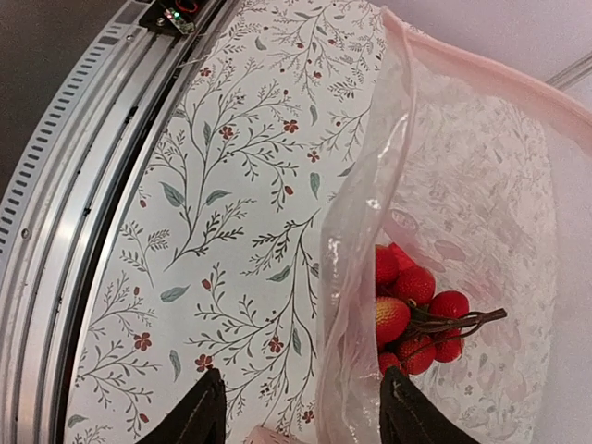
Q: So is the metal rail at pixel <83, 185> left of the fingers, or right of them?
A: left
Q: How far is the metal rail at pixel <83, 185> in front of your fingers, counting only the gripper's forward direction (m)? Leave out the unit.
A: 0.205
